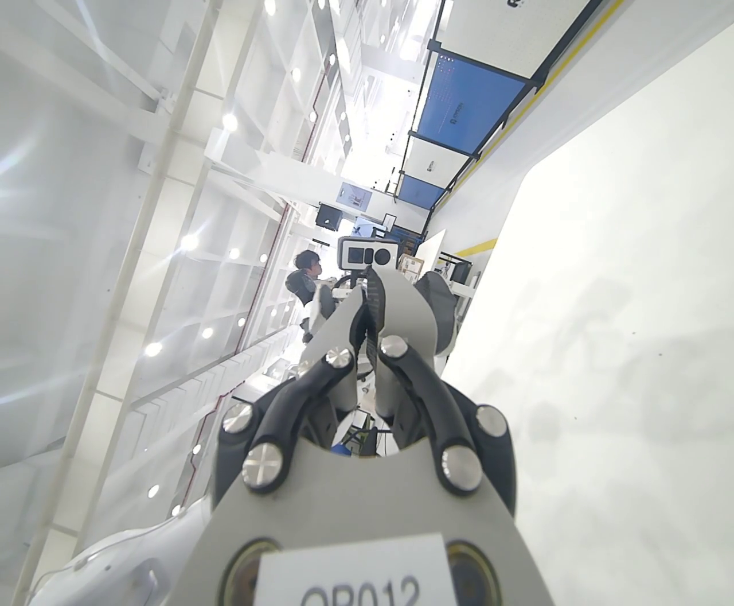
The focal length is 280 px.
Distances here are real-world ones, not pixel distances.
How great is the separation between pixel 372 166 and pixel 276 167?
2.326 metres

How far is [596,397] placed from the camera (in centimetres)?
23.6

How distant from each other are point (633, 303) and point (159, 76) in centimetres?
429.4

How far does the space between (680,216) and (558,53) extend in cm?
282.6

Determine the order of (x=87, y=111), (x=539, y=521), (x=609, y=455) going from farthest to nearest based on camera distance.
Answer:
(x=87, y=111) > (x=539, y=521) > (x=609, y=455)

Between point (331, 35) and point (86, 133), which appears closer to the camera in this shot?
point (86, 133)

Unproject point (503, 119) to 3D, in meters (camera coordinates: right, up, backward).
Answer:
(1.412, 1.829, -2.784)

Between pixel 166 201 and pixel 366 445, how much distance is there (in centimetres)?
346.0

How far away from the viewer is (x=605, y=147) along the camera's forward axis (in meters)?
0.337

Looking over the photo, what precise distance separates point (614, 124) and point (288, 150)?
17.924 ft

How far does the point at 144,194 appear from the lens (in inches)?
119.17

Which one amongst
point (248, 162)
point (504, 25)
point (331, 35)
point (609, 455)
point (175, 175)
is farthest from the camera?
point (331, 35)

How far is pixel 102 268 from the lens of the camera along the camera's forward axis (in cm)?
285.7

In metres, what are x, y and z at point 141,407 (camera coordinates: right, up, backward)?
(-3.276, -1.677, -3.604)

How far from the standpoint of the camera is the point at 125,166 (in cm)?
275.7

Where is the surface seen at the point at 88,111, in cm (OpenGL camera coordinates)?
(-263.5, 164.8, -233.9)

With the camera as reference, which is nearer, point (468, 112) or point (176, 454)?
point (468, 112)

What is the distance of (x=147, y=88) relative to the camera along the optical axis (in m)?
2.690

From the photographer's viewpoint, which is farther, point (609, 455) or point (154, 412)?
point (154, 412)

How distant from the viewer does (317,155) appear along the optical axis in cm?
536.6

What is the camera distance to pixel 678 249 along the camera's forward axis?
0.696 ft

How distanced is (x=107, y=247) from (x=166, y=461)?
3.693 meters

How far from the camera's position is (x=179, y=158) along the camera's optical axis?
2.986 metres
